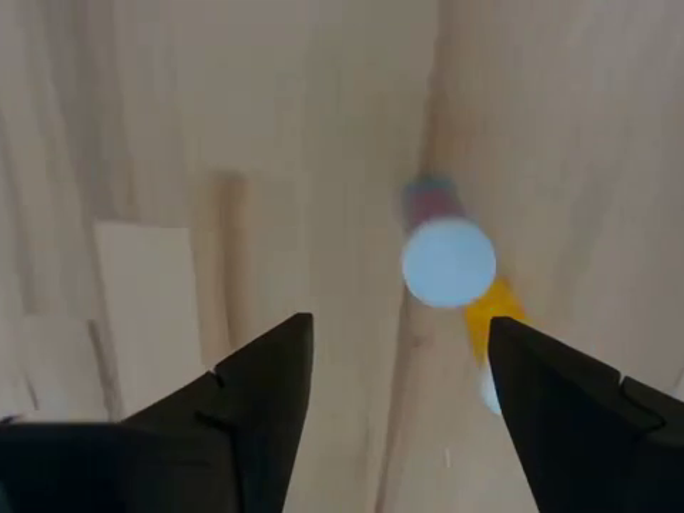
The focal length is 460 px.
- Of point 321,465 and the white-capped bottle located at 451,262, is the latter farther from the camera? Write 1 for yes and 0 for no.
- 0
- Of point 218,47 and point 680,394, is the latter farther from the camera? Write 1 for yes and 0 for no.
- 1
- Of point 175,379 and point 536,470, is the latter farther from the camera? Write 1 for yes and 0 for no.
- 0
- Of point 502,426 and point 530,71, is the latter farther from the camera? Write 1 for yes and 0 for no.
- 0
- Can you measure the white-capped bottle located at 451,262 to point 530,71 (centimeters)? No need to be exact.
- 9 centimeters
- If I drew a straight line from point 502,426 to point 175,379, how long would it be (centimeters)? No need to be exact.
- 16 centimeters
